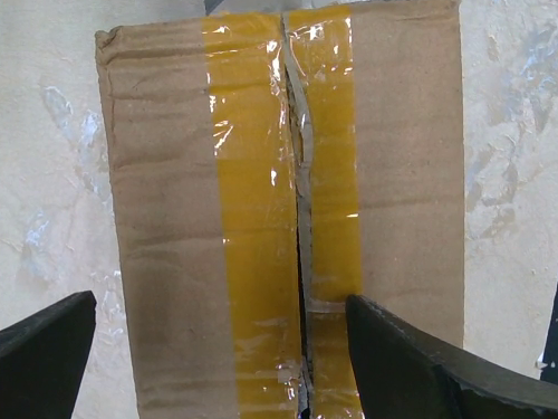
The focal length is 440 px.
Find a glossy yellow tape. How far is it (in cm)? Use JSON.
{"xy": [243, 44], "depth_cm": 12.5}
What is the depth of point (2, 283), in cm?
28.2
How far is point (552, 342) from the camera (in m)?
0.30
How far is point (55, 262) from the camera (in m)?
0.28
